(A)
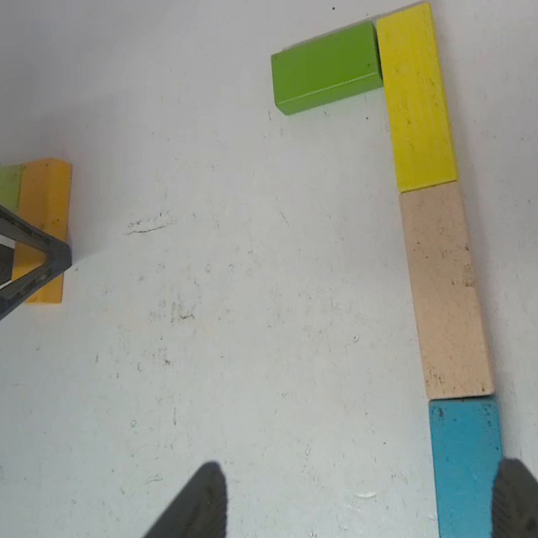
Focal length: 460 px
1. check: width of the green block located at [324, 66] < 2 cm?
no
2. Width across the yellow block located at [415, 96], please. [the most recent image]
I'd put it at 2.8 cm.
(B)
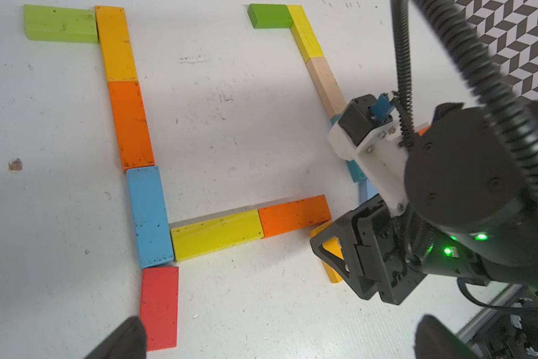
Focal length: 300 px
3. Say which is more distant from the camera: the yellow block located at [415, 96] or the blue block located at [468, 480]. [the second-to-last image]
The yellow block, by depth.
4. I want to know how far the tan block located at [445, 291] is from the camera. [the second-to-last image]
Looks like 20.1 cm.
